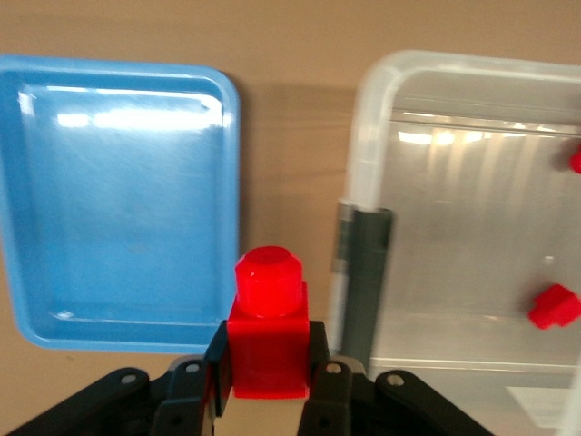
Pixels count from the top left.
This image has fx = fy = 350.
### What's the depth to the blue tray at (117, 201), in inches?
16.1 inches.

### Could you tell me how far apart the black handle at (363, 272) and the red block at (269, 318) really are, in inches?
5.4 inches.

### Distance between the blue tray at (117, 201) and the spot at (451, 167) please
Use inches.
15.4 inches.

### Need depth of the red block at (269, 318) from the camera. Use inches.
5.3 inches.

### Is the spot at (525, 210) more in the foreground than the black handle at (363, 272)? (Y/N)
N.

